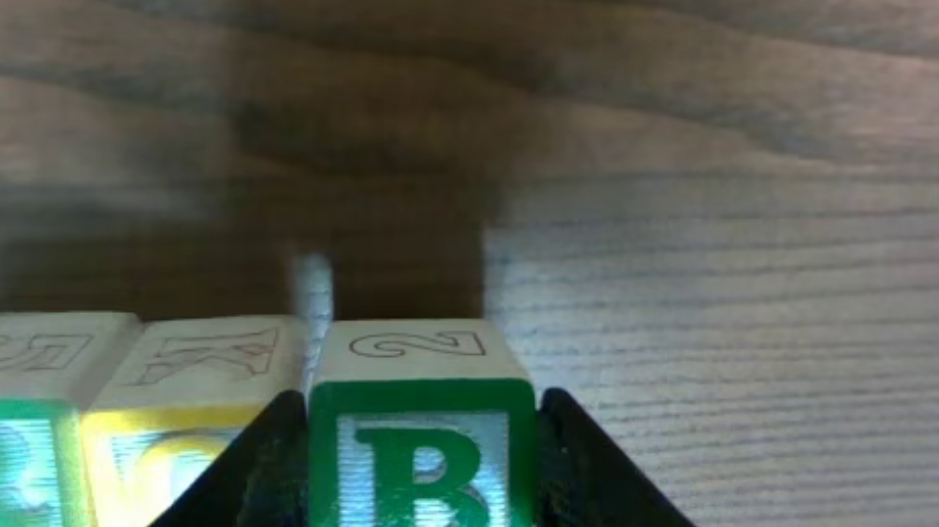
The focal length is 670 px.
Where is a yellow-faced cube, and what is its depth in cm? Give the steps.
Location: (205, 370)
Edge pixels: (90, 479), (266, 317)
Apparent size = √((266 − 90)² + (479 − 317)²) = 239 px
Real size ≈ 3.7 cm
Depth = focal length × real size / apparent size = 670 × 3.7 / 239 = 10.4 cm
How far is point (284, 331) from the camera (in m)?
0.118
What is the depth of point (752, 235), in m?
0.126
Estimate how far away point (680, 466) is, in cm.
13.7
